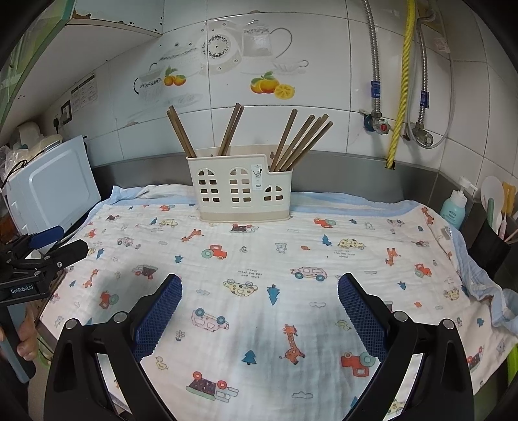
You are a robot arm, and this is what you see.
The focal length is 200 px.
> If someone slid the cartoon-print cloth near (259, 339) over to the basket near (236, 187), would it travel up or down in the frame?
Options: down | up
up
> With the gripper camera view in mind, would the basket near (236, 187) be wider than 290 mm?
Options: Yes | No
No
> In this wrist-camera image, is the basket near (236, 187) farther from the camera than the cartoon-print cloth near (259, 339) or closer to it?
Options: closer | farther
farther
